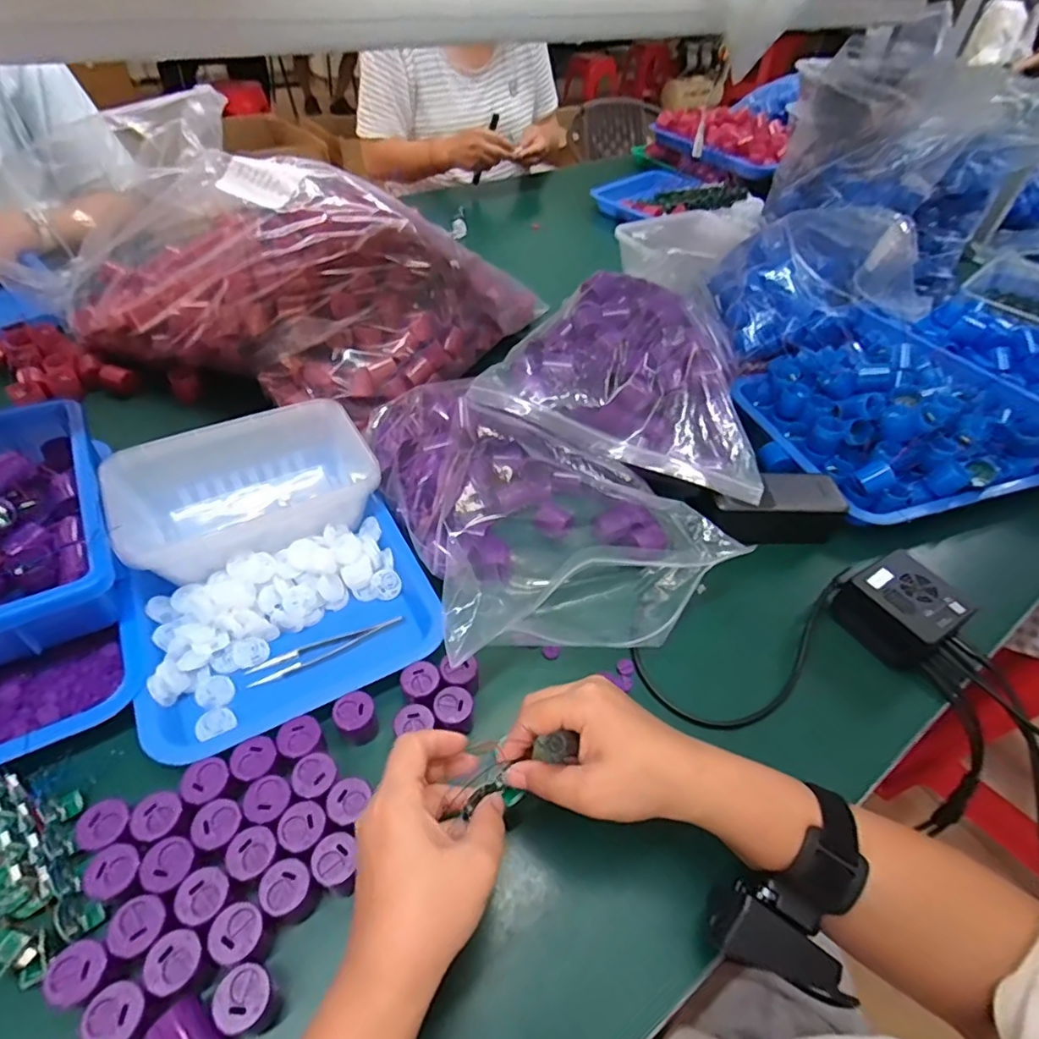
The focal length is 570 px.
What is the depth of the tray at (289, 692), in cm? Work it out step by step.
Edges: (134, 700), (440, 601)
Physical span: about 26.2 cm
Span in pixels = sqrt((440 - 134)^2 + (700 - 601)^2) = 322 px
Distance = focal length * physical span / span in pixels = 570 * 26.2 / 322 = 46.4 cm
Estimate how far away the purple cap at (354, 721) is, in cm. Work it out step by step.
Edges: (356, 691), (356, 745)
Physical span: about 3.9 cm
Span in pixels = 745 - 691 = 54 px
Distance = focal length * physical span / span in pixels = 570 * 3.9 / 54 = 41.2 cm
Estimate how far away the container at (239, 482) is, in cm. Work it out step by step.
Edges: (108, 534), (376, 459)
Physical span: about 25.4 cm
Span in pixels = sqrt((376 - 108)^2 + (534 - 459)^2) = 278 px
Distance = focal length * physical span / span in pixels = 570 * 25.4 / 278 = 52.1 cm
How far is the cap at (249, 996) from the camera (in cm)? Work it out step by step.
Edges: (245, 962), (245, 1035)
Physical span: about 4.0 cm
Span in pixels = 1035 - 962 = 73 px
Distance = focal length * physical span / span in pixels = 570 * 4.0 / 73 = 31.2 cm
